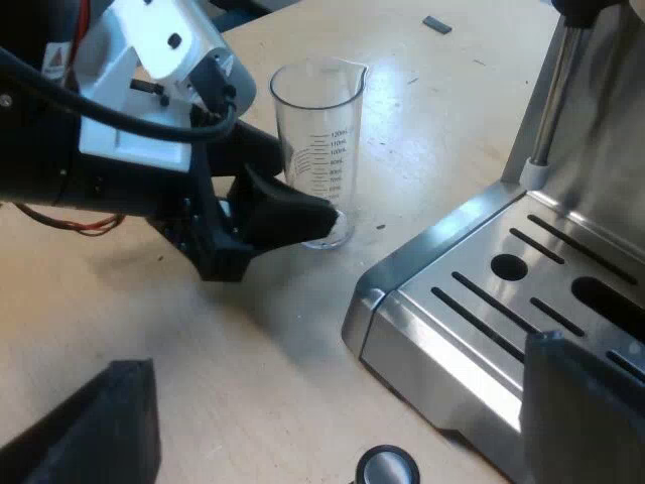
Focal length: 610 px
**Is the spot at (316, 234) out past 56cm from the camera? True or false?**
false

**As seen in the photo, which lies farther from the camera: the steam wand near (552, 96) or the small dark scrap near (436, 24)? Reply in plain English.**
My answer is the small dark scrap.

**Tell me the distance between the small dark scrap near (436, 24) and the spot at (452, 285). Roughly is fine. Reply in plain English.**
Straight line: 39cm.

